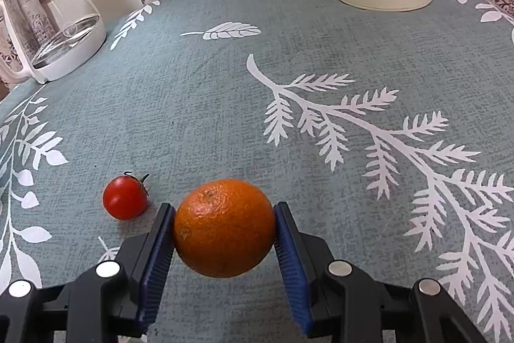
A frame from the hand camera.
If a portrait-mode effect kept the foreground crisp and blurred the background, which of the cherry tomato seen at (126, 200) or the orange seen at (225, 225) would end up blurrier?
Answer: the cherry tomato
With only the camera's flash lighting them and equally reflective surfaces, which should I tell someone will look brighter, the cherry tomato seen at (126, 200) or the orange seen at (225, 225)?
Answer: the orange
Which direction, left or right as seen by the camera, moves the orange seen at (225, 225) horizontally farther from the cherry tomato seen at (126, 200)?
Answer: right
If a push sent the cherry tomato seen at (126, 200) sliding toward the orange seen at (225, 225), which direction would it head from the camera's viewpoint, right or left?
Answer: right
